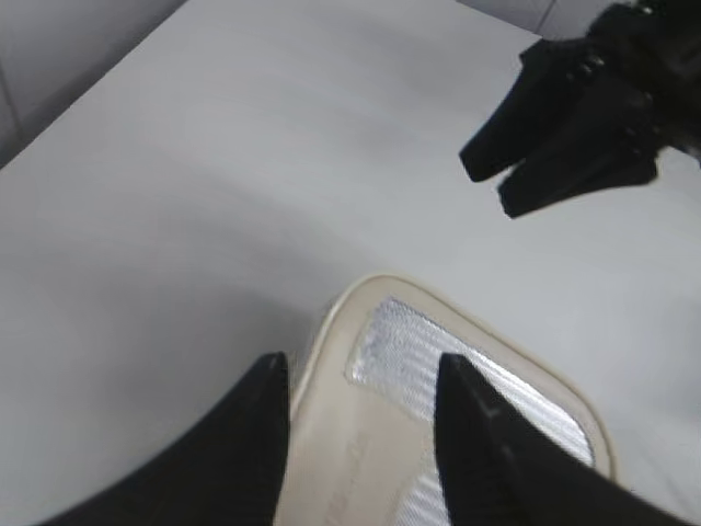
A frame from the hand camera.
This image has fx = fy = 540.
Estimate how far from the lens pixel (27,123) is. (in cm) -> It's about 47 centimeters away.
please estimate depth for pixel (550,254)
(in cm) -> Pixel (550,254) sits about 48 centimeters away.
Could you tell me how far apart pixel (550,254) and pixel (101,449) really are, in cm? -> Straight line: 37 centimeters.
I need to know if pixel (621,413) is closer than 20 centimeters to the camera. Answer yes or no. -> no
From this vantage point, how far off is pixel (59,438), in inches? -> Maybe 12 inches.
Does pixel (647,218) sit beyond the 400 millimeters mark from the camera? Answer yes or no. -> yes
